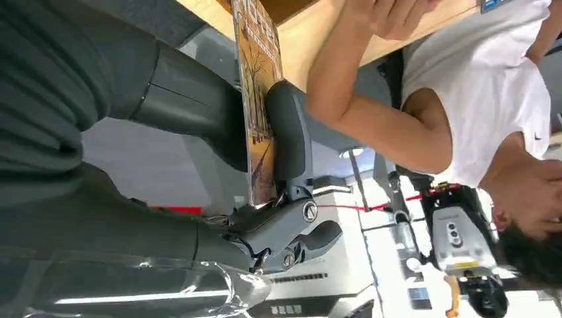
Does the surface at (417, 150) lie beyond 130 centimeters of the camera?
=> nope
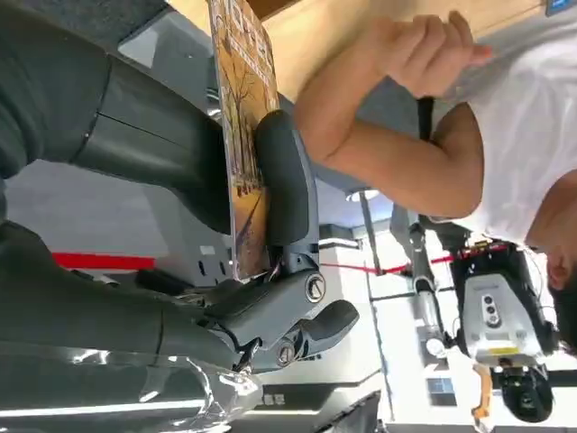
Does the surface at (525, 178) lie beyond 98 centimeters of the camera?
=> nope
